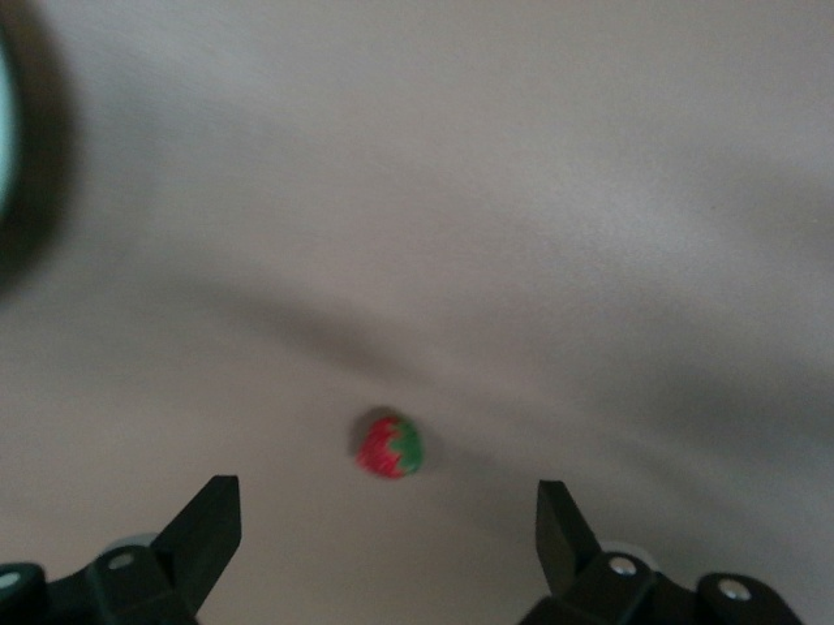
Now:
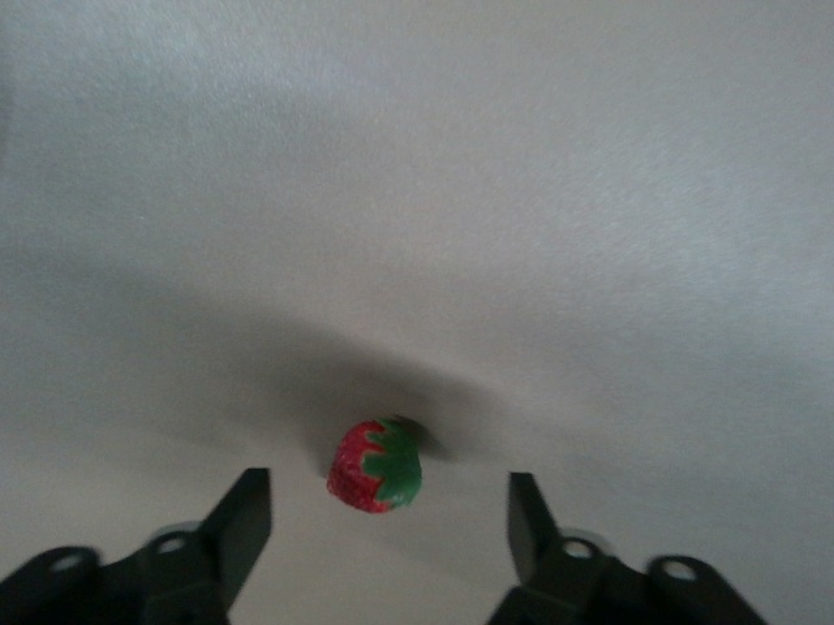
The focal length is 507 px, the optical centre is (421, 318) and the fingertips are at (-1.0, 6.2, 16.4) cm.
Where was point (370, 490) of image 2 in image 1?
[389, 464]
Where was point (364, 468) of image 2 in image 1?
[385, 452]
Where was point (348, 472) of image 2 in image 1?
[373, 455]
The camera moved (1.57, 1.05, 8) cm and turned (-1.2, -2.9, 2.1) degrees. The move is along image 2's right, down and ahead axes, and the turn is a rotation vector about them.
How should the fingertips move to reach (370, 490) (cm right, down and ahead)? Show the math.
Same point in image 1: (389, 464)
Lens distortion: small
Corrected for the turn = (389, 464) rotated by (1.2, 2.9, -2.1) degrees = (420, 453)
Shift in x = 420 - 370 = 50 px
Pixels from centre = 420 - 421 = -1 px
Depth = (focal length × move right - pixels from centre × move ahead) / shift = (507 × 1.57 - (-1) × 8) / 50 = (795.99 - (-8)) / 50 = 803.99 / 50 = 16.1 cm
Right of the camera = (x - centre x) × depth / focal length = (370 - 421) × 16.1 / 507 = -1.6 cm
Down from the camera = (y - centre y) × depth / focal length = (490 - 318) × 16.1 / 507 = 5.5 cm
From the fingertips = (right, down, depth) - fingertips = (-1.6, 5.5, 16.1) - (-1.0, 6.2, 16.4) = (-0.6, -0.7, -0.3) cm
Would closing now pinch that exact spot? yes
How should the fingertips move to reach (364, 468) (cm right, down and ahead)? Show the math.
Same point in image 1: (385, 452)
Lens distortion: small
Corrected for the turn = (385, 452) rotated by (1.2, 2.9, -2.1) degrees = (416, 441)
Shift in x = 416 - 364 = 52 px
Pixels from centre = 416 - 421 = -5 px
Depth = (focal length × move right - pixels from centre × move ahead) / shift = (507 × 1.57 - (-5) × 8) / 52 = (795.99 - (-40)) / 52 = 835.99 / 52 = 16.1 cm
Right of the camera = (x - centre x) × depth / focal length = (364 - 421) × 16.1 / 507 = -1.8 cm
Down from the camera = (y - centre y) × depth / focal length = (468 - 318) × 16.1 / 507 = 4.8 cm
From the fingertips = (right, down, depth) - fingertips = (-1.8, 4.8, 16.1) - (-1.0, 6.2, 16.4) = (-0.8, -1.4, -0.3) cm
Would closing now pinch that exact spot? maybe
